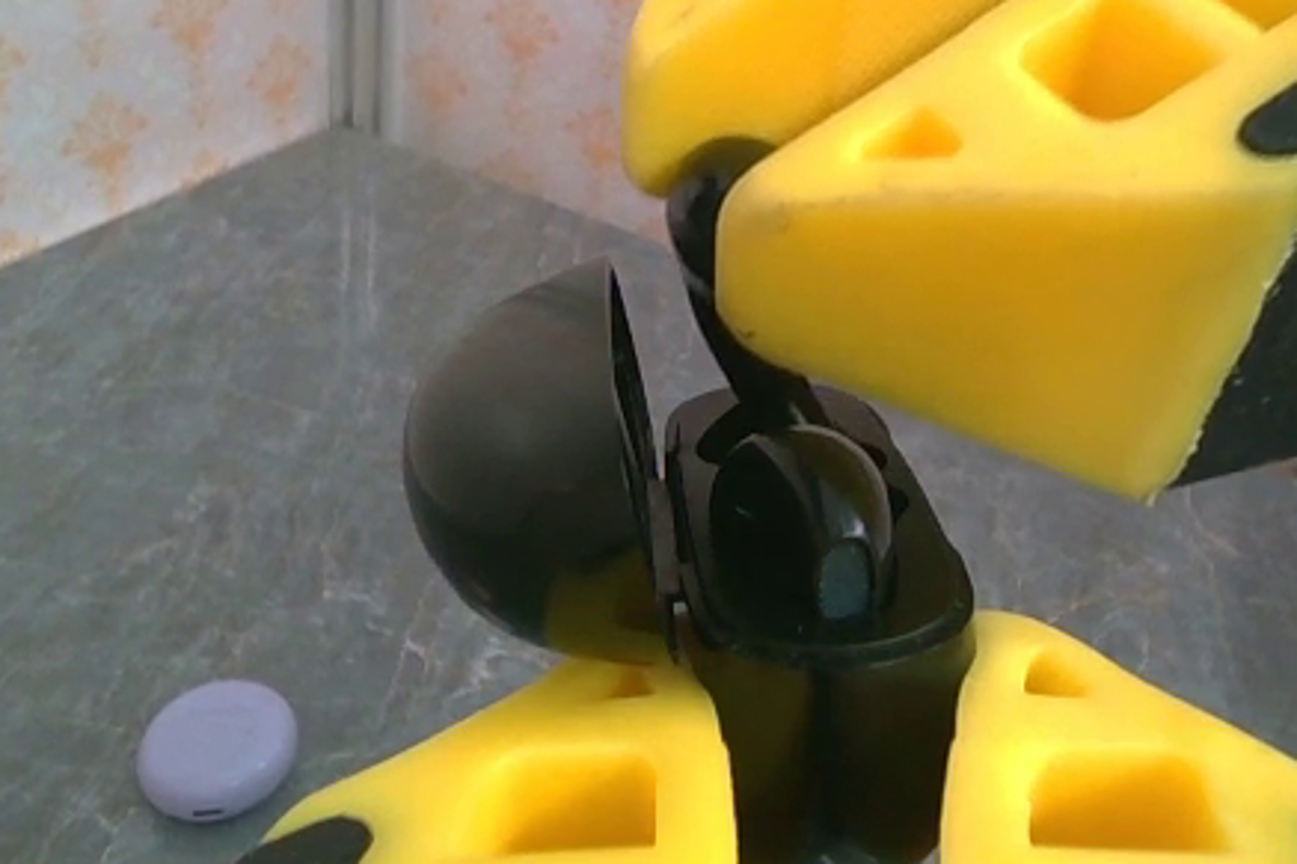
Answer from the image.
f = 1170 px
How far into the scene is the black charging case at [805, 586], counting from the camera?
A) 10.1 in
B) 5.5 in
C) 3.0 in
C
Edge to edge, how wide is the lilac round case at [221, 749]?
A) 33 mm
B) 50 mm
B
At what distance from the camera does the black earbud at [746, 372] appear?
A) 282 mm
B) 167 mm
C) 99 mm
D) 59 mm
C
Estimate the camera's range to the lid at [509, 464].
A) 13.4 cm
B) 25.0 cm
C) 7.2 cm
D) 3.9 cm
C
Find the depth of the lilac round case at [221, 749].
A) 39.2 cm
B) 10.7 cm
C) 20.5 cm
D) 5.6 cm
A
